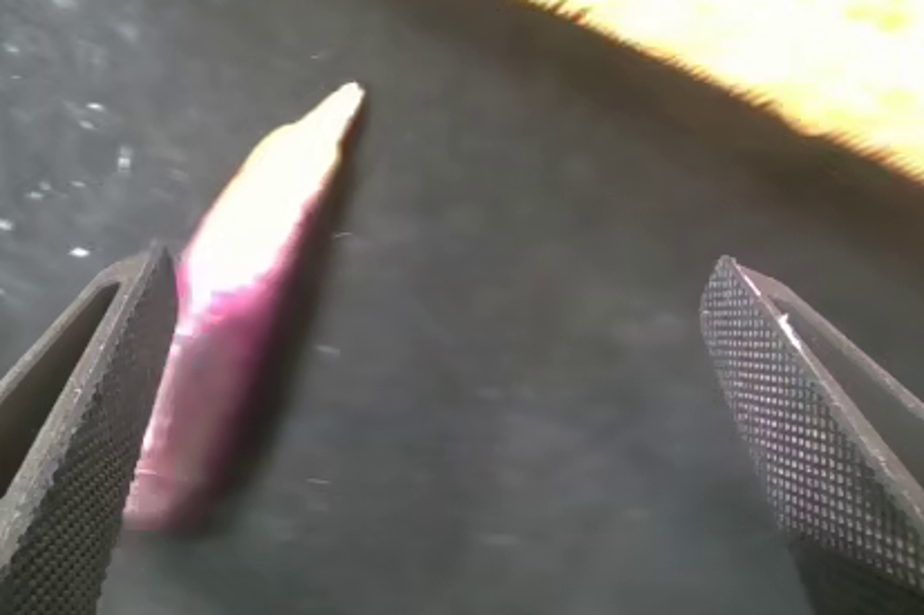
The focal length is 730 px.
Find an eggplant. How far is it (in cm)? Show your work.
Position in the image: (233, 307)
Edge pixels: (141, 528), (292, 123)
Size in pixels = sqrt((292 - 141)**2 + (528 - 123)**2) = 432 px
Actual size ~ 15.7 cm
Depth = focal length * actual size / size in pixels = 730 * 15.7 / 432 = 26.5 cm
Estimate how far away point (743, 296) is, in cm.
11.7
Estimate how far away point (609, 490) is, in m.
0.26
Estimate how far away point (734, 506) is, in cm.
25.0
